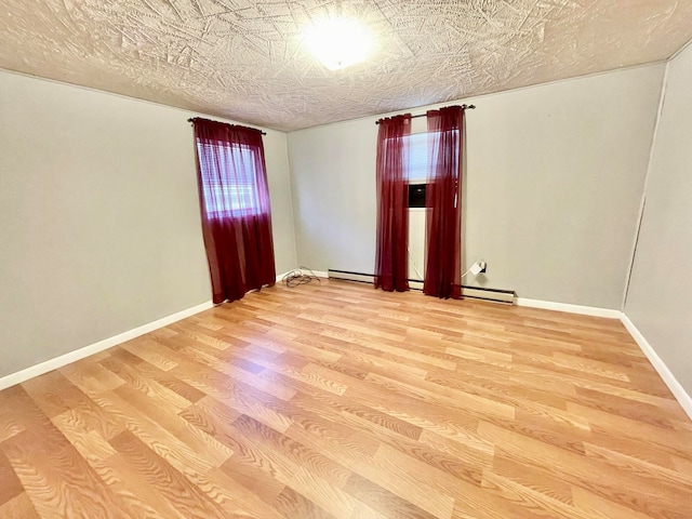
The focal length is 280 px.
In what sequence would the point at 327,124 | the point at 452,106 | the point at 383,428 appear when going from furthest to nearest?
the point at 327,124 → the point at 452,106 → the point at 383,428

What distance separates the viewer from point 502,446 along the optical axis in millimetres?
1406

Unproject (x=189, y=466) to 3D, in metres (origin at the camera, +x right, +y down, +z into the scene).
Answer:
(-0.77, 1.01, 1.36)

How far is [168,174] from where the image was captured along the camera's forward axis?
2873 millimetres

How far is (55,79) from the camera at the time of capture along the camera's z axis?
2.12 metres

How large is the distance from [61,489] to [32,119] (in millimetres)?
2442

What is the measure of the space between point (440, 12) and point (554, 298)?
2.77m

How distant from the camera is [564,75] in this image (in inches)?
94.7

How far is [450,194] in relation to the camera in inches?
121

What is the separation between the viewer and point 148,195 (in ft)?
9.00

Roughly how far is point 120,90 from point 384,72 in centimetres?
226

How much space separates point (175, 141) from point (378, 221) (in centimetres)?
244

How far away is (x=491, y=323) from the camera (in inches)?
105

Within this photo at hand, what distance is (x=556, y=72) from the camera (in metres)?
2.36

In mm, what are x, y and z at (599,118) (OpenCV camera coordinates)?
(2229, -1240, 2443)

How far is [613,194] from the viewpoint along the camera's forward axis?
250cm

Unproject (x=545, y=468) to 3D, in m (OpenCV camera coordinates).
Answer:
(0.92, 0.97, 1.28)

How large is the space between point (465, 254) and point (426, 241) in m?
0.46

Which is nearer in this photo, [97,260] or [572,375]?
[572,375]

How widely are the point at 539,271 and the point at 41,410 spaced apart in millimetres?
4210

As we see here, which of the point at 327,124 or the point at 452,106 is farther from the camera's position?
the point at 327,124

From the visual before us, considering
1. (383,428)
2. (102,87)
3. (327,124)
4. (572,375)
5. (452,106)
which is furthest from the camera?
(327,124)

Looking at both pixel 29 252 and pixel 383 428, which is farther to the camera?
pixel 29 252
